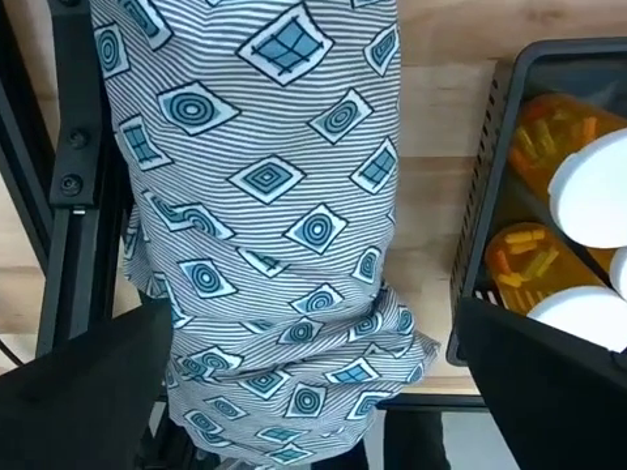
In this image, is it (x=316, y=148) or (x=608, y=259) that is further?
(x=608, y=259)

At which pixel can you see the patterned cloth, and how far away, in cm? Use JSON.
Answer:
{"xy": [276, 196], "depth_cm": 13.0}

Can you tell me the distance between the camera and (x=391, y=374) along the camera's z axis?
0.20 m

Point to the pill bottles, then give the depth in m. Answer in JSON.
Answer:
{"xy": [614, 196], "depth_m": 0.151}

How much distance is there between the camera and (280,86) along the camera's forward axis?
0.11 metres

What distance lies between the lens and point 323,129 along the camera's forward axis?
12.3 centimetres

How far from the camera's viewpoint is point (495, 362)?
9.4cm

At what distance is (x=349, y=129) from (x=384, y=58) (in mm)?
24

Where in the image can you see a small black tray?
[478,196]

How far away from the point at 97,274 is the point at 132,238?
0.04 metres

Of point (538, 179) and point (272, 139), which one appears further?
point (538, 179)

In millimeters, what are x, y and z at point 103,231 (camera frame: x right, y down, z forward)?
(-83, -1, 161)

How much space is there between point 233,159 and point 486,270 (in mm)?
181

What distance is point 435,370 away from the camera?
0.30m

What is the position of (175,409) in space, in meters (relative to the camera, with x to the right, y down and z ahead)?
(-0.071, 0.089, 0.209)

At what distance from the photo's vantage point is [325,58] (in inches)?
4.24

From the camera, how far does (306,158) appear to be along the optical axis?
0.13 meters

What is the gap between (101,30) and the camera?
0.12m

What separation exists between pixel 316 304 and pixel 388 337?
0.188 ft

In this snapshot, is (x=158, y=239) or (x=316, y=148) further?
(x=158, y=239)
